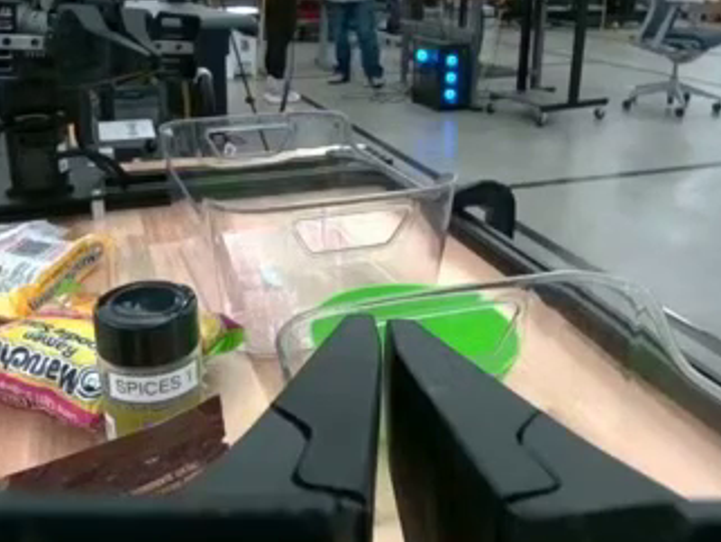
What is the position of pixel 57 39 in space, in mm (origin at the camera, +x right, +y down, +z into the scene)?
(-221, -169, 506)

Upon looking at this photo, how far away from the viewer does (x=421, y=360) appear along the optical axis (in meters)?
0.088

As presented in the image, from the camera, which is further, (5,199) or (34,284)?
(5,199)

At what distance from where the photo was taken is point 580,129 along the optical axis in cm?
452.2

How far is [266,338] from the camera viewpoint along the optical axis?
481mm

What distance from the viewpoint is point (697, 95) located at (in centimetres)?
506.3

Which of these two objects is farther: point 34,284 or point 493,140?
point 493,140

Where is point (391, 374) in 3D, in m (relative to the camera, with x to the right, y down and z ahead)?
(0.004, 0.013, 0.091)

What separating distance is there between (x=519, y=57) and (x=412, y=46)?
79.7cm

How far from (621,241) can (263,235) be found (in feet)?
9.470

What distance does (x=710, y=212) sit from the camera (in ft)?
11.306

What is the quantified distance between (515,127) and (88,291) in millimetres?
4238

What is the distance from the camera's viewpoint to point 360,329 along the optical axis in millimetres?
99

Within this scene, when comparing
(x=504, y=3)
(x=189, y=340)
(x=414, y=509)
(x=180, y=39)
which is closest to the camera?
(x=414, y=509)

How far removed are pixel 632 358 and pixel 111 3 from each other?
444mm

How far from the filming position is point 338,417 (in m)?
0.072

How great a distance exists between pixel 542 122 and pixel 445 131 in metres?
0.677

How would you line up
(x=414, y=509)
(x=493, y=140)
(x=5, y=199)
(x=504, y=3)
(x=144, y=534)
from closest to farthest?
1. (x=144, y=534)
2. (x=414, y=509)
3. (x=5, y=199)
4. (x=493, y=140)
5. (x=504, y=3)

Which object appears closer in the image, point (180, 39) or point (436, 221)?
point (436, 221)

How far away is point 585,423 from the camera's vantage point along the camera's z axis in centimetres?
41.9

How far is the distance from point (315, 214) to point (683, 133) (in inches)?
178.09

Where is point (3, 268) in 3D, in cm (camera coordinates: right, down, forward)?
(-25.9, -0.2, 51.0)

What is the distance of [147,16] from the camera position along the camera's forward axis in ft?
1.836
